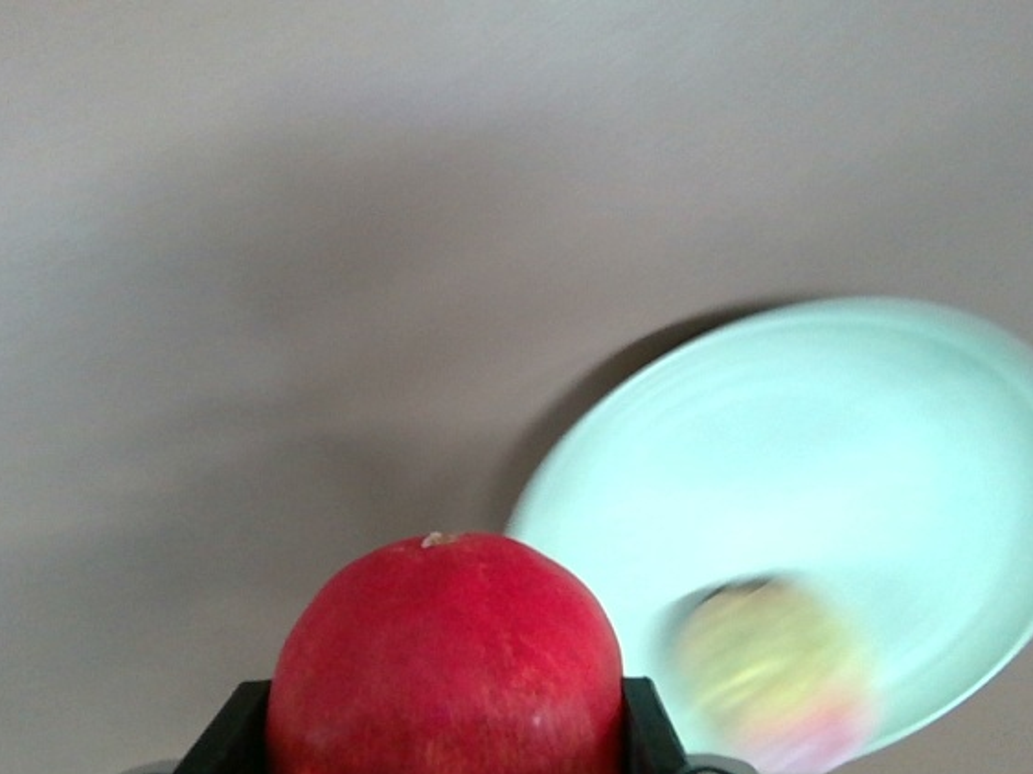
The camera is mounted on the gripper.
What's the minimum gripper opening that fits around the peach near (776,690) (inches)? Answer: 2.8 in or so.
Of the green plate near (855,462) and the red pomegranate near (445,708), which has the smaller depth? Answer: I'd say the red pomegranate.
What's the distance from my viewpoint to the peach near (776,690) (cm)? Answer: Roughly 26.8 cm.
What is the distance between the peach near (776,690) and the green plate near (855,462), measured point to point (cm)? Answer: approx 9.7 cm
